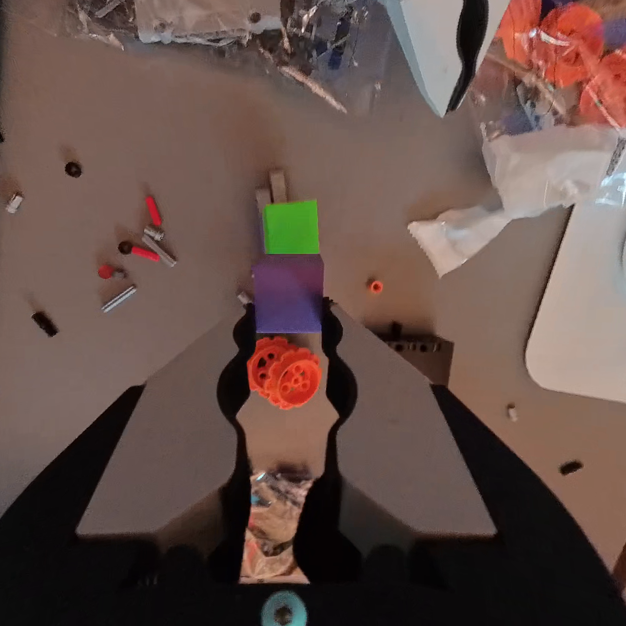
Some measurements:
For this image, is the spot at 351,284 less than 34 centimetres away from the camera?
yes
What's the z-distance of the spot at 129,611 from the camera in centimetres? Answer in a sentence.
The spot at 129,611 appears at a camera distance of 4.5 centimetres.
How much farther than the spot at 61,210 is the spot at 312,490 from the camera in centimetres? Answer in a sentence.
Along the optical axis, the spot at 312,490 is offset behind the spot at 61,210 by 4.2 centimetres.
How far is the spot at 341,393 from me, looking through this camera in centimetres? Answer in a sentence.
From the lens, the spot at 341,393 is about 10.2 centimetres away.
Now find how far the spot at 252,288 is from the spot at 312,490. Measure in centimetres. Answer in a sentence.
A string stretched from the spot at 312,490 to the spot at 252,288 would measure 14.6 centimetres.
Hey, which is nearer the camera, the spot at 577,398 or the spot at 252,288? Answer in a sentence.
In the depth comparison of the spot at 577,398 and the spot at 252,288, the closer one is the spot at 252,288.
